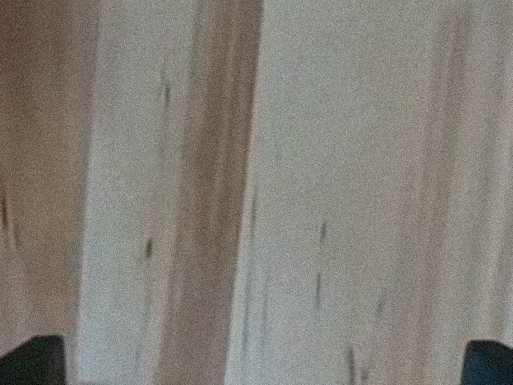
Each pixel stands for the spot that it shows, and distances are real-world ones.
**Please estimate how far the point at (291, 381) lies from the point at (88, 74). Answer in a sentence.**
The straight-line distance between the point at (291, 381) and the point at (88, 74) is 10.5 cm.

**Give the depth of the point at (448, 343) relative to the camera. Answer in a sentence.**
In camera coordinates, the point at (448, 343) has a depth of 22.5 cm.

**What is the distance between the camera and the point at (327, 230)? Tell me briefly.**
The point at (327, 230) is at a depth of 22.0 cm.

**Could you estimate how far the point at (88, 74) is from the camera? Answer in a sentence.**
The point at (88, 74) appears at a camera distance of 21.0 cm.

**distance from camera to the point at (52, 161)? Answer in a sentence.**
From where the picture was taken, the point at (52, 161) is about 21.2 cm away.

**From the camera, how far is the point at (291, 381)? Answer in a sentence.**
The point at (291, 381) appears at a camera distance of 22.3 cm.

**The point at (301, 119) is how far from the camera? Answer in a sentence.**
By my estimate, the point at (301, 119) is 21.6 cm from the camera.

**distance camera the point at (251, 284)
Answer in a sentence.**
The point at (251, 284) appears at a camera distance of 21.9 cm.

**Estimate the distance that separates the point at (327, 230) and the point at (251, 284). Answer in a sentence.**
The distance from the point at (327, 230) to the point at (251, 284) is 2.6 cm.

